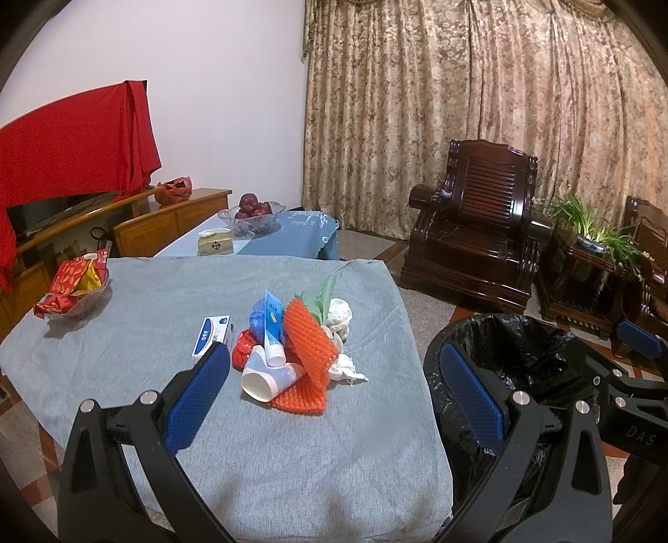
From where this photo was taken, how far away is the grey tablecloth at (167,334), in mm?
427 mm

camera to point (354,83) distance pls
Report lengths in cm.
196.7 cm

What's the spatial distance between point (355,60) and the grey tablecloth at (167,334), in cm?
266.6 cm

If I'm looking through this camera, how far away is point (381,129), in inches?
80.8 in

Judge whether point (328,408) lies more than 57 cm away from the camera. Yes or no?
No

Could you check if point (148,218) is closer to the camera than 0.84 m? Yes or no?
No

